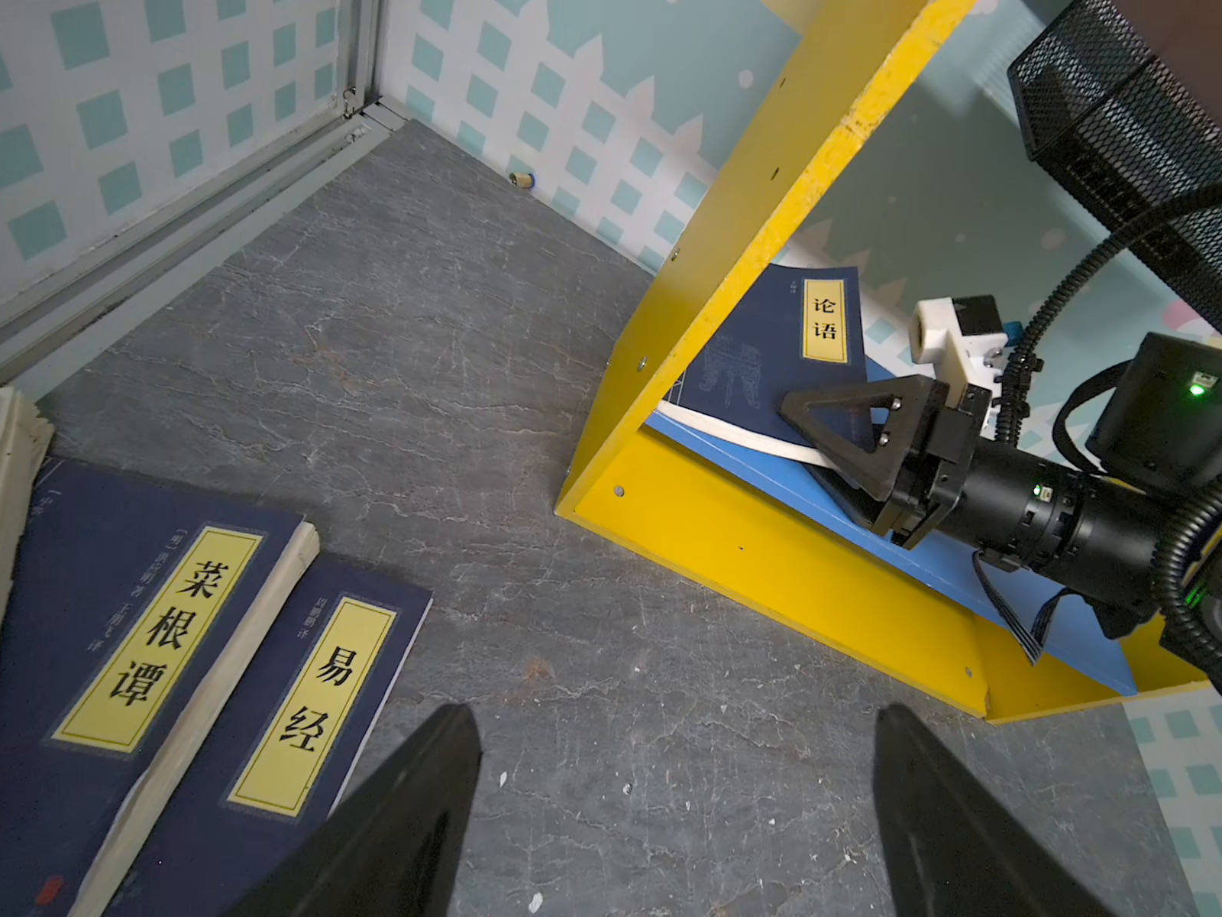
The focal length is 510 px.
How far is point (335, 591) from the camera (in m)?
0.287
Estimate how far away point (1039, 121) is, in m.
0.385
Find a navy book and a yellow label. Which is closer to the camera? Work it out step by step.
Navy book: at (257, 794), depth ≈ 23.5 cm
Yellow label: at (108, 720), depth ≈ 21.2 cm
Compare the depths: 21.2 < 23.5
Answer: yellow label
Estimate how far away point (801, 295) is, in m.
0.379
